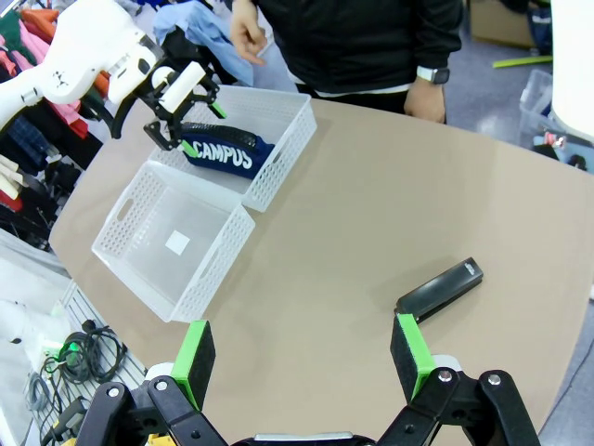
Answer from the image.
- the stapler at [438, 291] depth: 36.4 centimeters
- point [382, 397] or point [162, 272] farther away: Point [162, 272]
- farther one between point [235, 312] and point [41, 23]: Point [41, 23]
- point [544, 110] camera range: 133.6 centimeters
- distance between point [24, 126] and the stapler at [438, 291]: 195.8 centimeters
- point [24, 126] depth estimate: 129.6 centimeters
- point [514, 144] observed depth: 137.9 centimeters
